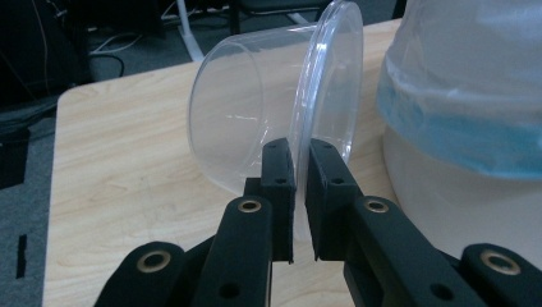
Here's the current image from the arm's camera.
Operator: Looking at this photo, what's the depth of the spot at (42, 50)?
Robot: approximately 106.4 cm
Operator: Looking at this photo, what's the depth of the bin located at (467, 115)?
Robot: approximately 11.8 cm
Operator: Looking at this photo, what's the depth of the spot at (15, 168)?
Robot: approximately 100.1 cm
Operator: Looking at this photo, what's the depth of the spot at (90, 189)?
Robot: approximately 25.2 cm
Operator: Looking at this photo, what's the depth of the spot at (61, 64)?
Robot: approximately 115.4 cm
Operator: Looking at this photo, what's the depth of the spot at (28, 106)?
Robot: approximately 114.8 cm
